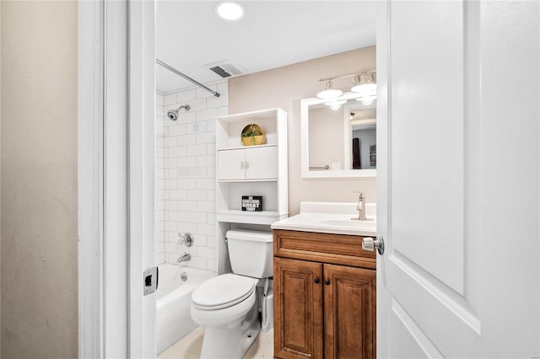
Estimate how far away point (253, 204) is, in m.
2.258
